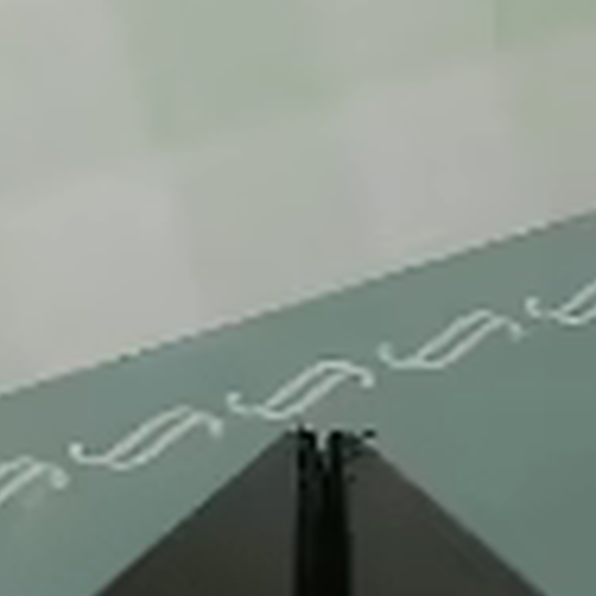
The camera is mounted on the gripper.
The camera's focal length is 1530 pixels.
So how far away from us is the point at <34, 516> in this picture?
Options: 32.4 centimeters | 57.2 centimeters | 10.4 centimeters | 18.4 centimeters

32.4 centimeters

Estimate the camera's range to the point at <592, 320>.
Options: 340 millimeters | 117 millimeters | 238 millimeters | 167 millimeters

340 millimeters

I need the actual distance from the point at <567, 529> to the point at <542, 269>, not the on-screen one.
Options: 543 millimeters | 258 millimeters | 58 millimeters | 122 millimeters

58 millimeters

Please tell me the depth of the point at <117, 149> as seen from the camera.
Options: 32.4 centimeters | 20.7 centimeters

32.4 centimeters

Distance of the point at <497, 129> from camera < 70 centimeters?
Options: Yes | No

Yes

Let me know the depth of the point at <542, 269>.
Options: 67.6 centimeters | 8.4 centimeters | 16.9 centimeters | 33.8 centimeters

33.8 centimeters

